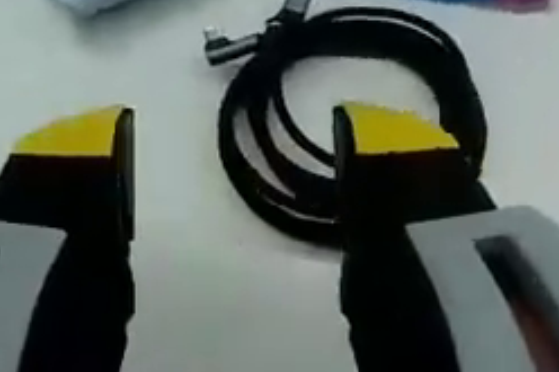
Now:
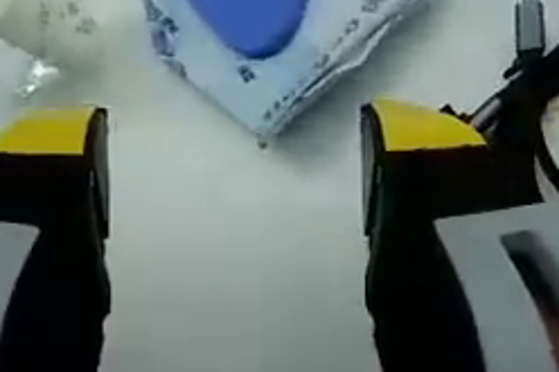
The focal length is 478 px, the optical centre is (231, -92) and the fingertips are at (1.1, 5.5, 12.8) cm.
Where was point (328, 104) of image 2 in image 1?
[138, 7]
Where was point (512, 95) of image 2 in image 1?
[267, 39]
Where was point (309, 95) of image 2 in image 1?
out of view
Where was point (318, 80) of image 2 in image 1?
out of view
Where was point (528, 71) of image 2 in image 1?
[285, 25]
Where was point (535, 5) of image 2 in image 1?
out of view
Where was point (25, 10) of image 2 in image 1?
out of view
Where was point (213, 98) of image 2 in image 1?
out of view
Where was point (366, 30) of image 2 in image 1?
out of view
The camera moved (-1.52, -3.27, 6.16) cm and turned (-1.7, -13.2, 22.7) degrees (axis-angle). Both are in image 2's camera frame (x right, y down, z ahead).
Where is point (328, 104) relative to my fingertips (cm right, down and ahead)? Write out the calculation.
In image 1: (138, 7)
Lens distortion: too large to triangulate
Estimated depth ≈ 19.3 cm
Right of the camera ≈ 4.3 cm
Down from the camera ≈ 8.6 cm
Offset = (right, down, depth) − fingertips = (4.3, 8.6, 19.3) − (1.1, 5.5, 12.8) = (3.2, 3.1, 6.5) cm
Is that point where the fingertips would close? no
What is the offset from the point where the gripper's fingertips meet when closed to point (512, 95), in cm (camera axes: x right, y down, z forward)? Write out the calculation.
In image 1: (267, 39)
Lens distortion: too large to triangulate
Estimated depth ≈ 13.4 cm
Right of the camera ≈ 9.7 cm
Down from the camera ≈ 6.4 cm
Offset = (right, down, depth) − fingertips = (9.7, 6.4, 13.4) − (1.1, 5.5, 12.8) = (8.6, 0.9, 0.6) cm
Is that point where the fingertips would close? no
